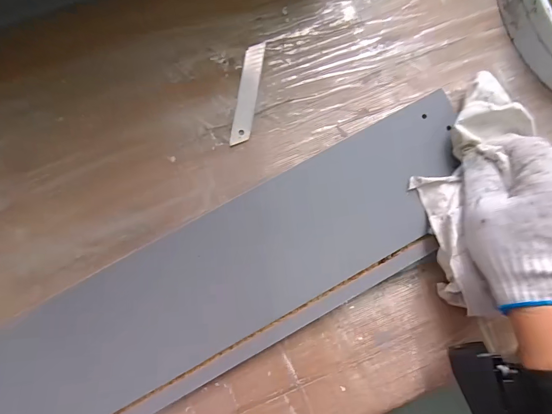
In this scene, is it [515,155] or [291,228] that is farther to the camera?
[291,228]

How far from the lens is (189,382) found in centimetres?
29.1

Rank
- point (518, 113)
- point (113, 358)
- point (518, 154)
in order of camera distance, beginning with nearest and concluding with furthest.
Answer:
1. point (518, 154)
2. point (518, 113)
3. point (113, 358)

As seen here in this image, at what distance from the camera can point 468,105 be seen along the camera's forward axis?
294 millimetres

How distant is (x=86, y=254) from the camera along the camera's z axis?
0.998ft

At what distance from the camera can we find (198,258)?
423 mm

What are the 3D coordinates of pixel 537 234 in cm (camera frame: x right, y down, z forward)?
(17.8, 1.8, 22.7)

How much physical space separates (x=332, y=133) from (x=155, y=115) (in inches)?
6.56

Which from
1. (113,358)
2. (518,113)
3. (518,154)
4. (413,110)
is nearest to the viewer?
(518,154)

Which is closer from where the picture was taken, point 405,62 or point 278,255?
point 405,62

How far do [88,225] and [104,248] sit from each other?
0.082 ft

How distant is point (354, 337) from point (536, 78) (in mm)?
312

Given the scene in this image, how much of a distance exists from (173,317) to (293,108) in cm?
27.1

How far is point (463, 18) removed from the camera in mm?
329

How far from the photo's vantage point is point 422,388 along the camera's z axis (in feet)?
1.012

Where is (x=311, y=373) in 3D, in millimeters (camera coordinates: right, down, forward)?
(32, 151, 304)

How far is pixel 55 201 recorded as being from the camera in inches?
11.60

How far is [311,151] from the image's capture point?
319mm

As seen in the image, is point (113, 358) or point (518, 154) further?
point (113, 358)

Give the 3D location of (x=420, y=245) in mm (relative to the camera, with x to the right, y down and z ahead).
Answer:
(131, 35, 302)

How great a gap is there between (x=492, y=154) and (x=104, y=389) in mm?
417

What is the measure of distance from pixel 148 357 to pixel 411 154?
0.407 m

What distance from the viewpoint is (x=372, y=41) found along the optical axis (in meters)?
0.326
